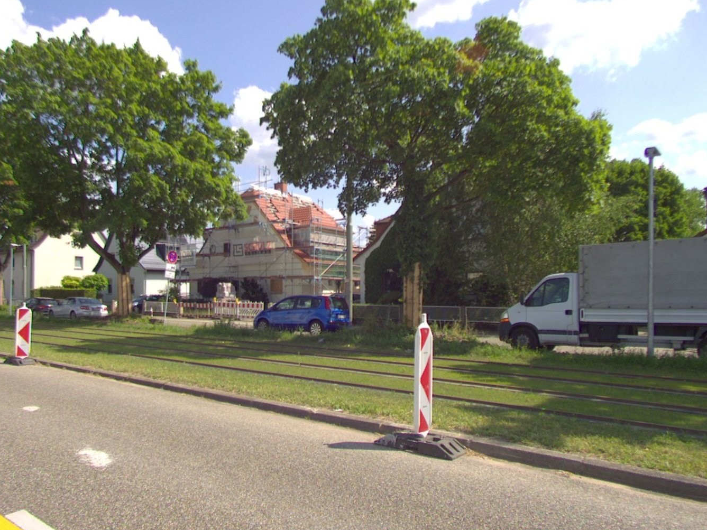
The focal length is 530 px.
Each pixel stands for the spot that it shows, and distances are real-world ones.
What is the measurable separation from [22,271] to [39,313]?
26.4m

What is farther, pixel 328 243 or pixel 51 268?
pixel 51 268

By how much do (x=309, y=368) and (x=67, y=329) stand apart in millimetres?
17279

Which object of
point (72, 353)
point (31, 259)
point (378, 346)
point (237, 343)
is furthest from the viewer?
point (31, 259)

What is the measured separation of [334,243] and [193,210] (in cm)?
1278

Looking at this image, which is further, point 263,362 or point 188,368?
point 263,362

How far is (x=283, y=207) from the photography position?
122 ft

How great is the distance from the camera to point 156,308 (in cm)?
3722

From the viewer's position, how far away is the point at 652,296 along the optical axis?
13.2m

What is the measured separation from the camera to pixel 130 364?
35.1 ft

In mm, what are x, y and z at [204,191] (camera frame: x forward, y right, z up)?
(25358, -7332, 3554)

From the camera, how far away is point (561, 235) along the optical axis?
2177 centimetres

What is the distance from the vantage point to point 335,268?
38.5 m

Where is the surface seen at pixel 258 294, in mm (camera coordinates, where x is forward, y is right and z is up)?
(37649, -6950, -2102)

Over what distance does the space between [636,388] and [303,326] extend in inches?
462

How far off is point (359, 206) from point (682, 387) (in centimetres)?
1155

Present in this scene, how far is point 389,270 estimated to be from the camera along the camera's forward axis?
33.1 metres

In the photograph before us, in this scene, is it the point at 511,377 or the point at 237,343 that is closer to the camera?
the point at 511,377

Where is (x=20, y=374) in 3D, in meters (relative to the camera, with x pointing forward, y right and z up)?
(9.04, -6.15, -1.97)

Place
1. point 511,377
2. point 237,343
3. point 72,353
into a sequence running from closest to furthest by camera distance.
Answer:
point 511,377 < point 72,353 < point 237,343

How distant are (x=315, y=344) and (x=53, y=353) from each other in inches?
290

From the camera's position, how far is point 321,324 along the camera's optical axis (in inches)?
735

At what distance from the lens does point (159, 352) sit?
13620 millimetres
